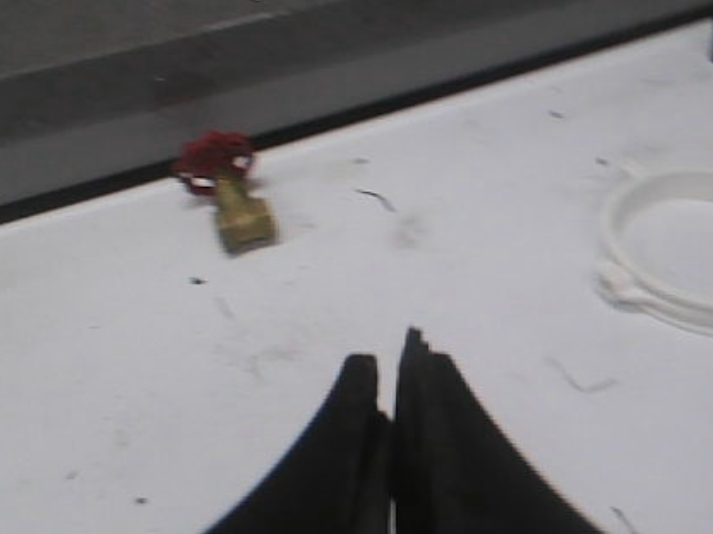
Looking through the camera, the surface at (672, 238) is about 19.0 inches away.
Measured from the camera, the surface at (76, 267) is 20.1 inches away.
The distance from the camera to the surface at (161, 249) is 20.4 inches.
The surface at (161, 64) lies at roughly 20.7 inches from the camera.
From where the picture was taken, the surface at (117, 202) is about 21.9 inches away.
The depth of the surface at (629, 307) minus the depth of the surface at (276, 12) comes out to -3.5 inches.
